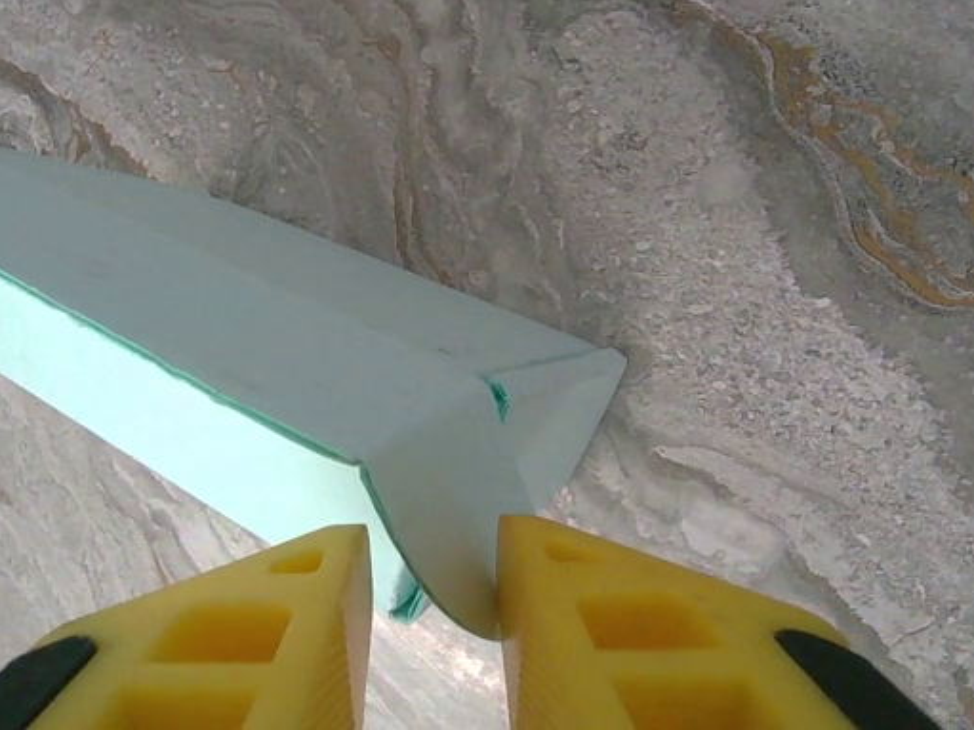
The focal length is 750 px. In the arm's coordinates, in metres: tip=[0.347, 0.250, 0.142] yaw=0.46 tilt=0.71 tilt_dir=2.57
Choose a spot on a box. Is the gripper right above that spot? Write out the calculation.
Box: at (195, 292)
Going straight down, the gripper lands at: (434, 555)
Gap right in the picture ≈ -0.042 m
Gap up in the picture ≈ 0.037 m
Picture right, in the arm's axes = (cos(yaw), sin(yaw)) = (cos(0.46), sin(0.46)) = (0.896, 0.444)
Picture up, in the arm's axes = (-sin(yaw), cos(yaw)) = (-0.444, 0.896)
Move = gap right × picture right + gap up × picture up = -0.042 × (0.896, 0.444) + 0.037 × (-0.444, 0.896) = (-0.054, 0.015) m
Goal = tip + move = (0.347, 0.250) + (-0.054, 0.015) = (0.293, 0.265) m
Distance to move = √((-0.054)² + 0.015²) = 0.056 m
Lined up (within 0.02 m)? 0.056 ≥ 0.02, so no
